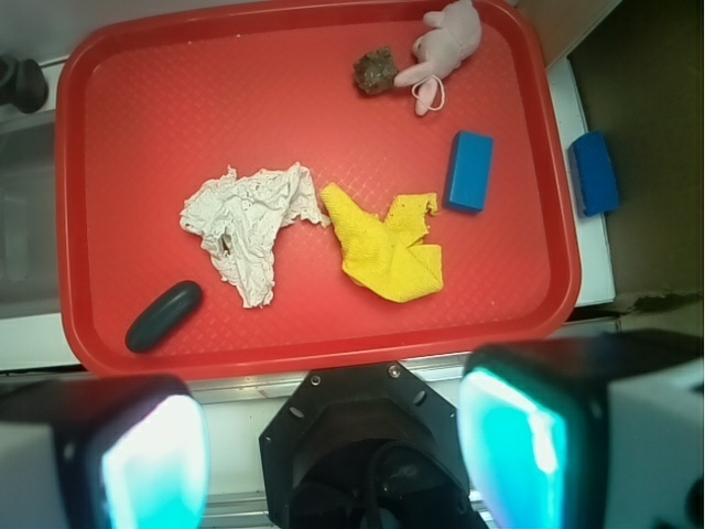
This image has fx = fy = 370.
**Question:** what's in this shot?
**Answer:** A gripper camera view over a red tray holding a white cloth, a yellow cloth, a blue block, a dark oblong object, a pink plush toy and a rough brown lump.

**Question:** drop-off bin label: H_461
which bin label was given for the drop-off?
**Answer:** The drop-off bin label is H_461.

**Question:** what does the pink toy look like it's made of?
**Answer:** Soft plush fabric

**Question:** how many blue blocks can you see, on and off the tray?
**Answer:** There are two blue blocks, one on the tray and one off it.

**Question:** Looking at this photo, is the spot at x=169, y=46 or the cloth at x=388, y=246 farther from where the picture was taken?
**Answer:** The spot at x=169, y=46.

